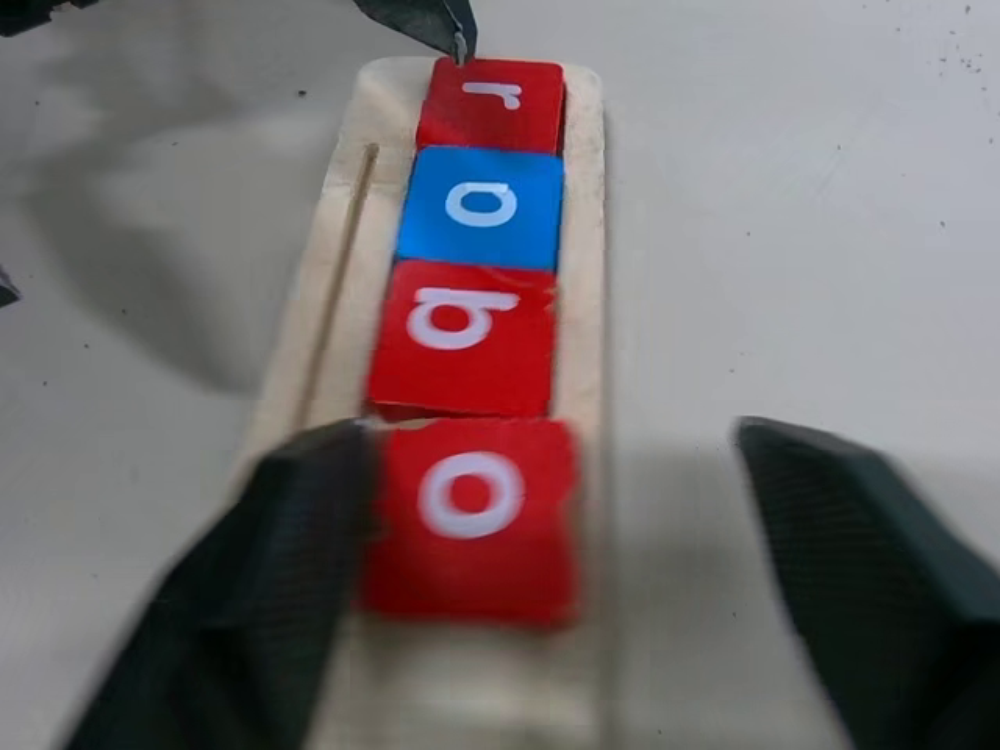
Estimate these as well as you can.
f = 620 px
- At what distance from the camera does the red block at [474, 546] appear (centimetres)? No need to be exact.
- 9 centimetres
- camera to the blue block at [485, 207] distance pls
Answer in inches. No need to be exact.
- 5 inches
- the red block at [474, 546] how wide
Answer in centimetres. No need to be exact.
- 3 centimetres
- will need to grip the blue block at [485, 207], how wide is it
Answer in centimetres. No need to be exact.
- 3 centimetres
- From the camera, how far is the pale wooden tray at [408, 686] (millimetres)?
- 84 millimetres
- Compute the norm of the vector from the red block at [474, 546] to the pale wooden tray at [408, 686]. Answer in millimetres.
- 21 millimetres
